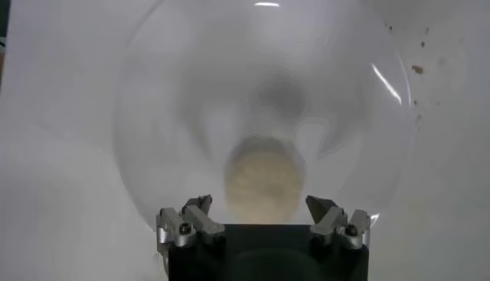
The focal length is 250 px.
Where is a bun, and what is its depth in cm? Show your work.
Pixel: (263, 183)
Edge pixels: (226, 187), (302, 187)
Size in pixels = 302 − 226 = 76 px
Actual size ≈ 8.5 cm
Distance = focal length × actual size / size in pixels = 250 × 8.5 / 76 = 28.0 cm
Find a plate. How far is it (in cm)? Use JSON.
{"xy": [168, 114], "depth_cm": 27.0}
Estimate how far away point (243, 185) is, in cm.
28.1
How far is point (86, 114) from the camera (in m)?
0.27
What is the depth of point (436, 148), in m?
0.30
